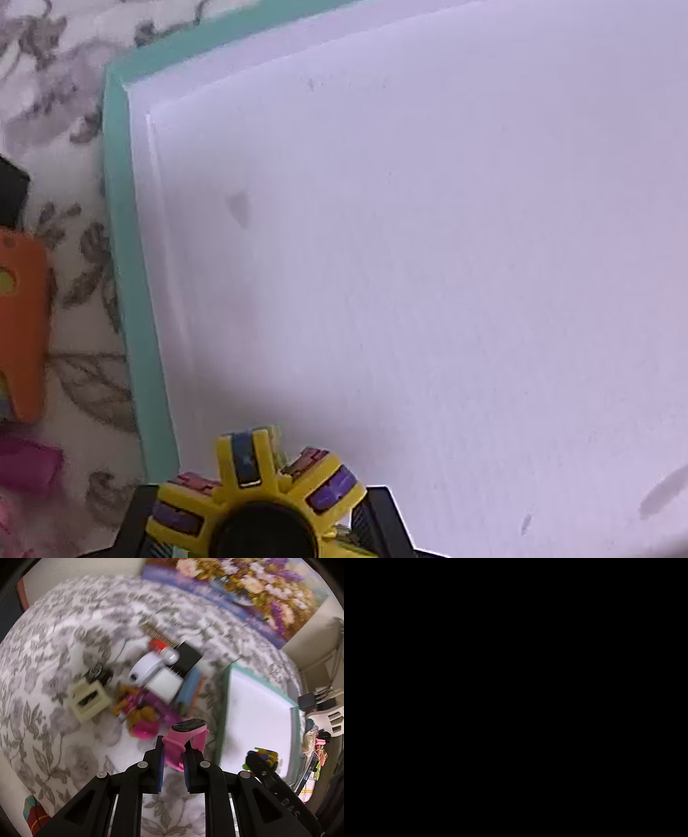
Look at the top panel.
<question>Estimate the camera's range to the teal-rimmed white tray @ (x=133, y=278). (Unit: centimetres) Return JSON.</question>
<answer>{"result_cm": 18}</answer>
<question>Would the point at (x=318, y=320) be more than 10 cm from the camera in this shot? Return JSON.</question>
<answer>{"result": true}</answer>
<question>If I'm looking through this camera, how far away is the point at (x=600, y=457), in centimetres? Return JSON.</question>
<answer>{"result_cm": 16}</answer>
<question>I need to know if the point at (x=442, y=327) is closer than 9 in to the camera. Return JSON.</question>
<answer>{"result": true}</answer>
